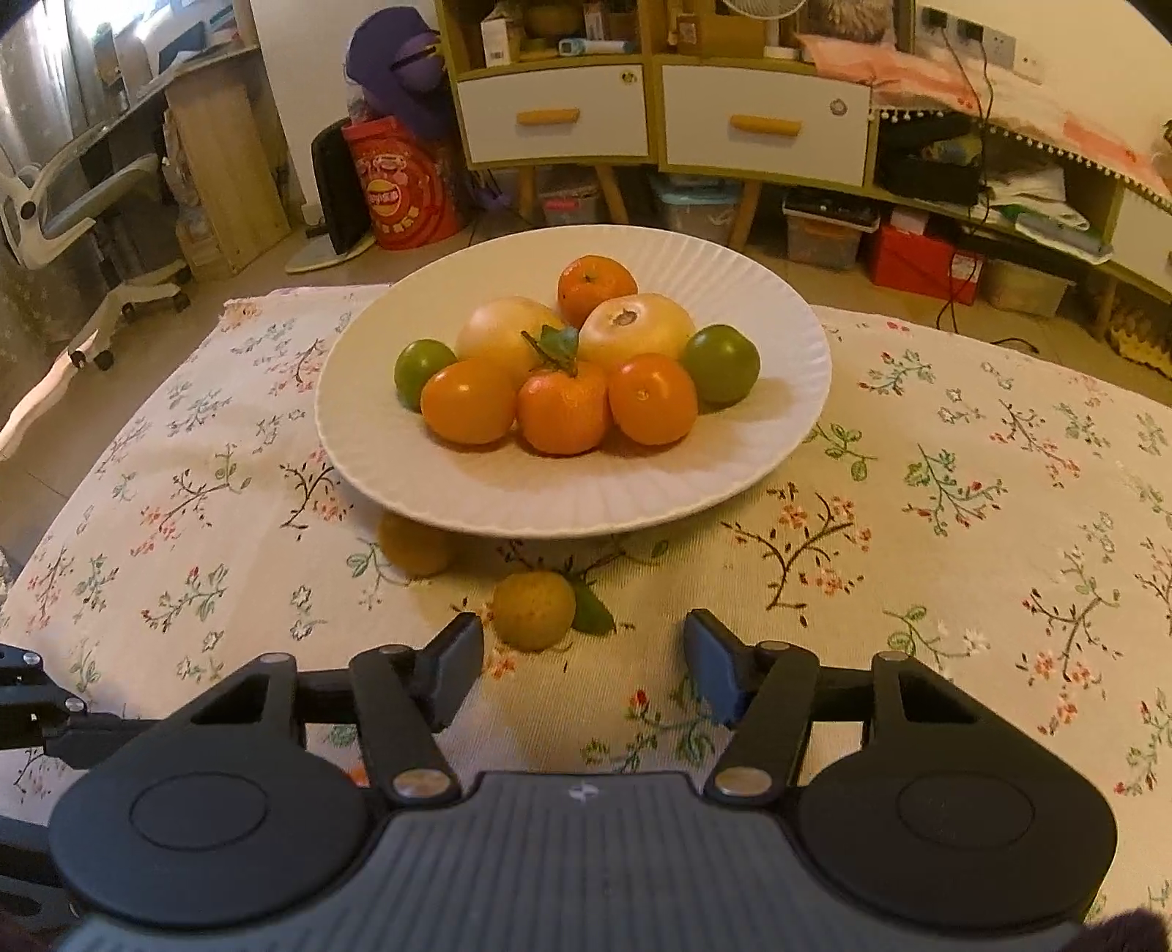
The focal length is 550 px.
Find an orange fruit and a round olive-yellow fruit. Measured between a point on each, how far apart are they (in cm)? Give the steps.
Orange fruit: at (653, 391), depth ≈ 17.7 cm
Round olive-yellow fruit: at (531, 603), depth ≈ 16.0 cm
Offset across the image ≈ 7.7 cm
Depth offset = 17.7 - 16.0 = 1.7 cm
Total distance = √(offset across the image² + depth offset²) = √(7.7² + 1.7²) = 7.9 cm
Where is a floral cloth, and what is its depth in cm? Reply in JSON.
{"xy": [970, 510], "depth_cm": 17.8}
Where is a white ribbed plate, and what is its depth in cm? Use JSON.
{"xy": [506, 493], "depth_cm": 17.4}
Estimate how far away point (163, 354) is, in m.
1.090
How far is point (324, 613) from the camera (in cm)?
18.5
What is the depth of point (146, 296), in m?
1.234
